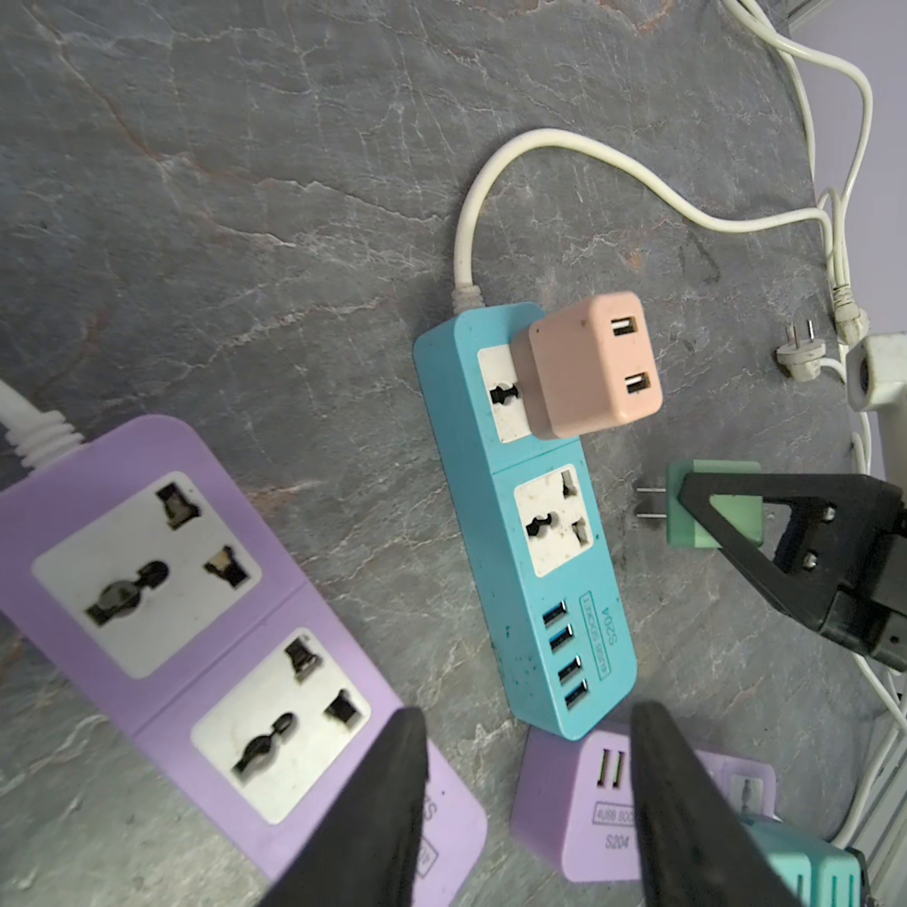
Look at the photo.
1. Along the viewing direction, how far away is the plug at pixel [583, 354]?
~0.168 meters
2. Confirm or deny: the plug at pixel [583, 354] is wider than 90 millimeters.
no
